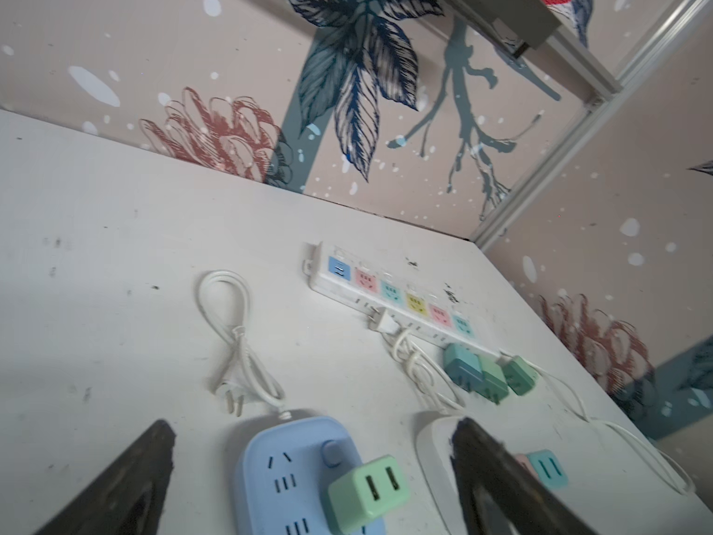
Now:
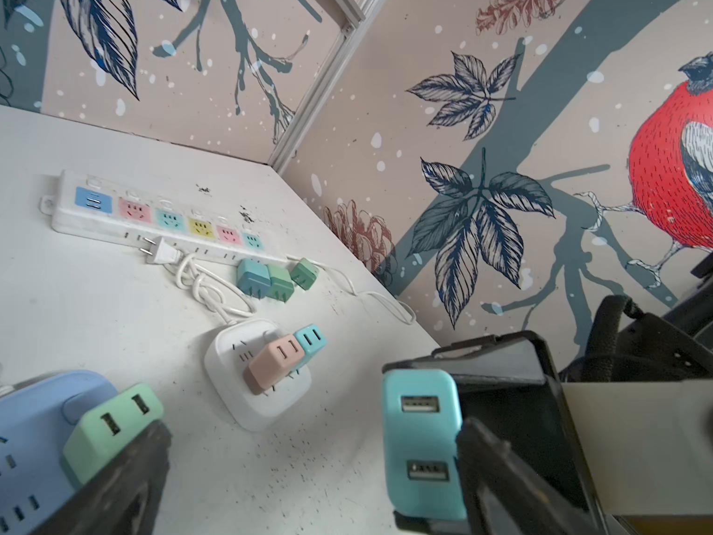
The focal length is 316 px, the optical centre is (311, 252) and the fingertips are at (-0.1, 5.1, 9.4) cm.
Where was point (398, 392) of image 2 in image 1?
out of view
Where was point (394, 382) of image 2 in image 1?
out of view
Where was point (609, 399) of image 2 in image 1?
out of view
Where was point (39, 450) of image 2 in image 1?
[308, 479]
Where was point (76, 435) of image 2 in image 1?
[345, 485]
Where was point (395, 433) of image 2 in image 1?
out of view
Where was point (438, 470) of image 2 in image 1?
out of view
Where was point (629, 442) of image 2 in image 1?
out of view
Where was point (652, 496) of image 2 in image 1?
out of view
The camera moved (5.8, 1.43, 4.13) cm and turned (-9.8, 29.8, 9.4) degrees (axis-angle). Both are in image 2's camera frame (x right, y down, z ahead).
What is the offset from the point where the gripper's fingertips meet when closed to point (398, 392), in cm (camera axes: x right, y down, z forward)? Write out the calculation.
In image 1: out of view, so can't triangulate
Estimated depth: about 11.2 cm
Right of the camera: about 3.1 cm
Down from the camera: about 4.6 cm
Offset = (right, down, depth) - fingertips = (3.1, 4.6, 11.2) - (-0.1, 5.1, 9.4) = (3.2, -0.5, 1.8) cm
Would closing now pinch that exact spot? no
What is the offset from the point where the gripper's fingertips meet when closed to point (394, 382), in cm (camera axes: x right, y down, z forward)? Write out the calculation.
In image 1: out of view, so can't triangulate
Estimated depth: about 11.4 cm
Right of the camera: about 3.0 cm
Down from the camera: about 4.4 cm
Offset = (right, down, depth) - fingertips = (3.0, 4.4, 11.4) - (-0.1, 5.1, 9.4) = (3.1, -0.7, 2.0) cm
Would closing now pinch that exact spot? no
